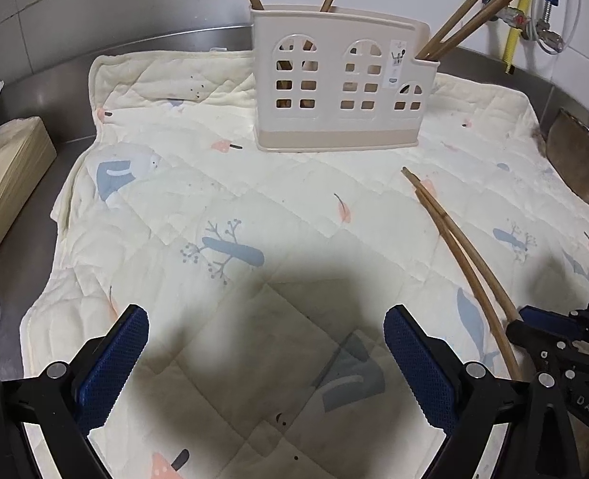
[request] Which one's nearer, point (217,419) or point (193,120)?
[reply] point (217,419)
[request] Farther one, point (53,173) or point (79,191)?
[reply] point (53,173)
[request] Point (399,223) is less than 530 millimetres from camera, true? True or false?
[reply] true
